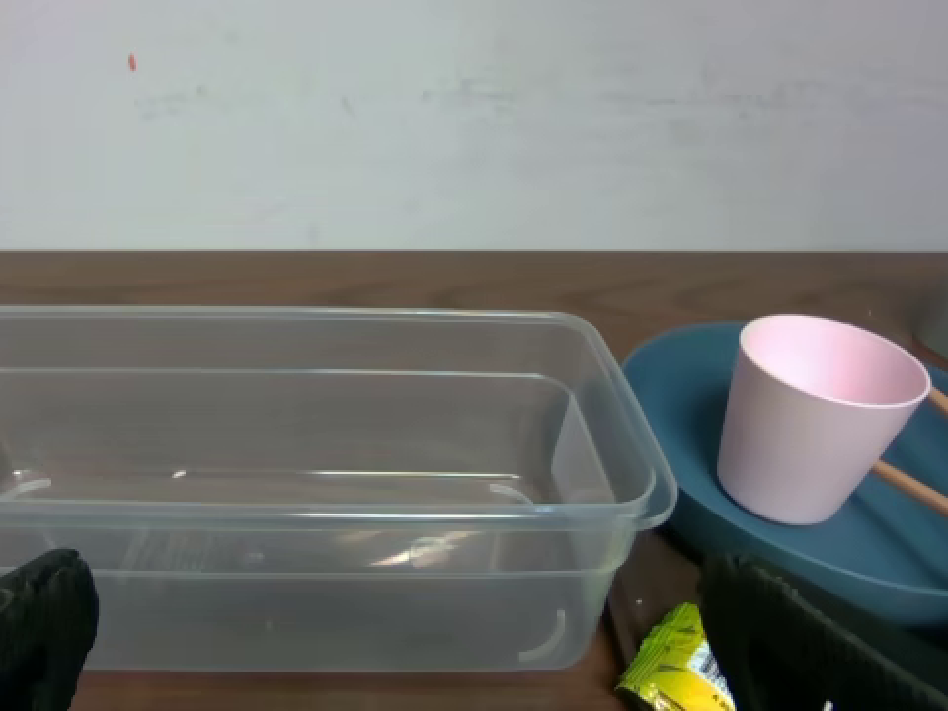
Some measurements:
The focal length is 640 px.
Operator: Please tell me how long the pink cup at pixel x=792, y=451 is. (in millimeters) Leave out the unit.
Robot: 100
